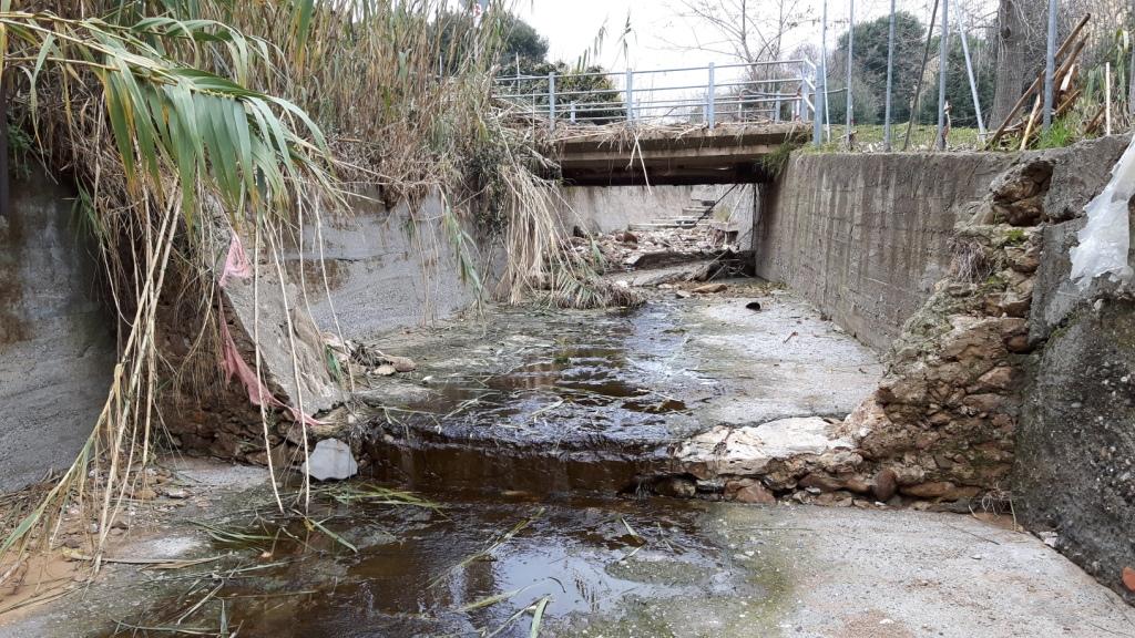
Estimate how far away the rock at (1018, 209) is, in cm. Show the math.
Edge pixels: (995, 208), (1041, 200)
Real size ≈ 19.5 cm
Size in pixels = √((1041 − 995)² + (208 − 200)²) = 47 px
Focal length ≈ 750 px
Distance = focal length × real size ÷ size in pixels = 750 × 19.5 ÷ 47 = 311.2 cm
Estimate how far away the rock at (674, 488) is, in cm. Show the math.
Edge pixels: (655, 484), (697, 489)
Real size ≈ 19.4 cm
Size in pixels = √((697 − 655)² + (489 − 484)²) = 42 px
Distance = focal length × real size ÷ size in pixels = 750 × 19.4 ÷ 42 = 346.4 cm
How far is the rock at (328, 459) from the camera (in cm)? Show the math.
Edge pixels: (305, 464), (358, 464)
Real size ≈ 27.0 cm
Size in pixels = 358 − 305 = 53 px
Distance = focal length × real size ÷ size in pixels = 750 × 27.0 ÷ 53 = 382.1 cm
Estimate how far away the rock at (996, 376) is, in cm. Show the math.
Edge pixels: (976, 380), (1012, 377)
Real size ≈ 15.1 cm
Size in pixels = √((1012 − 976)² + (380 − 377)²) = 36 px
Distance = focal length × real size ÷ size in pixels = 750 × 15.1 ÷ 36 = 314.6 cm
